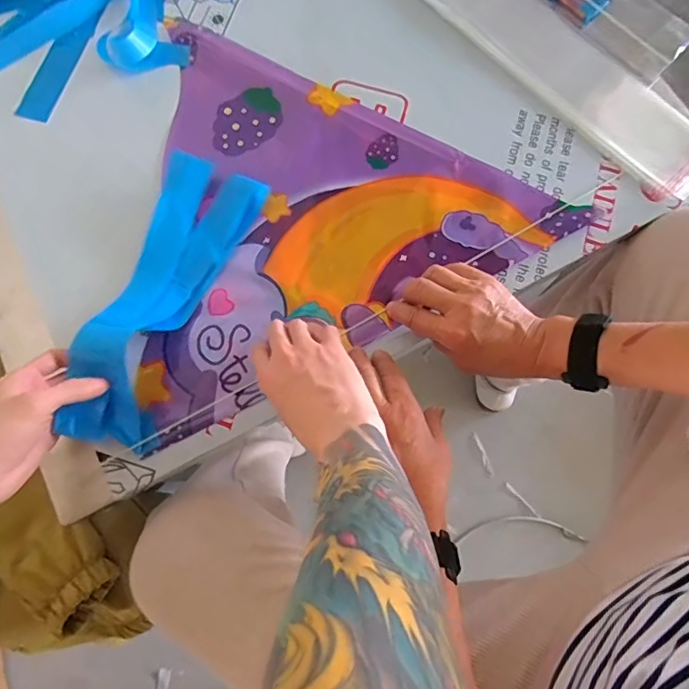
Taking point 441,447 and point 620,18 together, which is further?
point 620,18

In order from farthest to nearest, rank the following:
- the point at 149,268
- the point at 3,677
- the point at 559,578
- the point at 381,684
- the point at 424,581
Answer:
the point at 3,677 → the point at 149,268 → the point at 559,578 → the point at 424,581 → the point at 381,684

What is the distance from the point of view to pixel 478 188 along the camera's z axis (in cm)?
53.6

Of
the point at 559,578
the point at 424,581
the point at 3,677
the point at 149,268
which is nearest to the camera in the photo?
the point at 424,581

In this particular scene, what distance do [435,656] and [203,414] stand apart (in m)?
0.353

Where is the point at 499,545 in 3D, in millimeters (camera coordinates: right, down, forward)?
(263, 343, 842)

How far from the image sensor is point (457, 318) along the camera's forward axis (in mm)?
431

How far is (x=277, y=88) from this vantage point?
571 millimetres

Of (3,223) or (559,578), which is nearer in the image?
(559,578)

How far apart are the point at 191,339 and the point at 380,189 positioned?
257 mm

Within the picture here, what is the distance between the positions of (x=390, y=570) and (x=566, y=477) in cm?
80.3

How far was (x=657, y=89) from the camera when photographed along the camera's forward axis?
22.12 inches

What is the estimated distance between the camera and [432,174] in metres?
0.549

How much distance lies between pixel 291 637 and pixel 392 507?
0.278 feet

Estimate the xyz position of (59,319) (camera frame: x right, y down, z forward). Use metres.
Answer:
(-0.291, -0.026, 0.506)

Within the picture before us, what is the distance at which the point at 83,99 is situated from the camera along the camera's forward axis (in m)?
0.576

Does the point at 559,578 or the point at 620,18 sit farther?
the point at 620,18

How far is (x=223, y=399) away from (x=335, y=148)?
30.2cm

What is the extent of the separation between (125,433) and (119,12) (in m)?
0.512

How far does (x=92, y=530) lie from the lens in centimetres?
50.7

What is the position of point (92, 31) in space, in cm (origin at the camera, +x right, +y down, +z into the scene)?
(-30.4, -37.8, 59.7)

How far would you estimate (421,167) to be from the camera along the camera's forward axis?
551 mm

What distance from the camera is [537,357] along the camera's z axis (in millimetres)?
423
